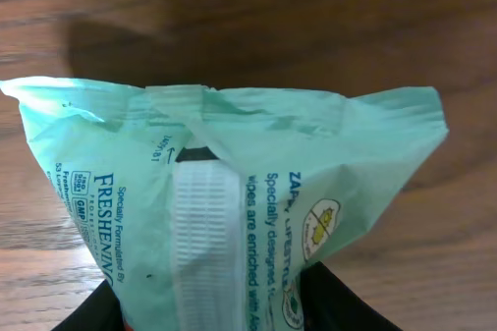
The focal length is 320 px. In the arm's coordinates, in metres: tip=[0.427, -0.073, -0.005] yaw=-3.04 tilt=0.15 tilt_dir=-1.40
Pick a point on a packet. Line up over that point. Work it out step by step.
Packet: pixel (206, 228)
Where the gripper would land: (210, 262)
Gap right in the picture ≈ 0.000 m
Gap up in the picture ≈ 0.029 m
Picture right, in the arm's axes = (cos(yaw), sin(yaw)) = (cos(-3.04), sin(-3.04)) = (-0.995, -0.101)
Picture up, in the arm's axes = (-sin(yaw), cos(yaw)) = (0.101, -0.995)
Move = gap right × picture right + gap up × picture up = 0.000 × (-0.995, -0.101) + 0.029 × (0.101, -0.995) = (0.003, -0.029) m
Target = tip + move = (0.427, -0.073) + (0.003, -0.029) = (0.430, -0.102) m
Distance to move = √(0.003² + (-0.029)²) = 0.029 m
Lined up before the move (within 0.02 m)? 0.029 ≥ 0.02, so no
